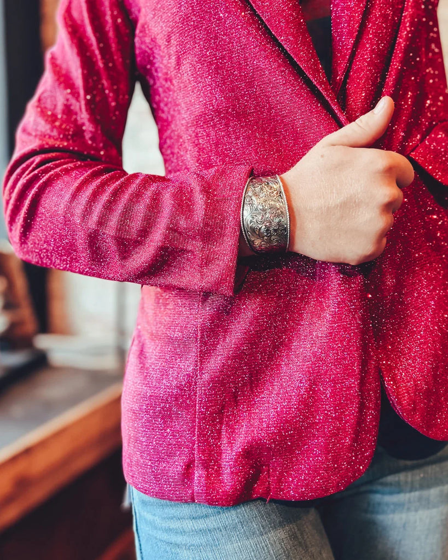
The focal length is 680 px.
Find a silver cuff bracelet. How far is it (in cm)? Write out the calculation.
Position in the image: (265, 215)
Endpoints: (261, 177), (268, 252)
Size in pixels = sqrt((268 - 261)^2 + (252 - 177)^2) = 75 px
Real size ≈ 5.8 cm
Depth = focal length * real size / size in pixels = 680 * 5.8 / 75 = 52.6 cm
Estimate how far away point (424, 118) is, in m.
0.569
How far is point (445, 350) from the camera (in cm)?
56.9
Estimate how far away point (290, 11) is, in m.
0.531
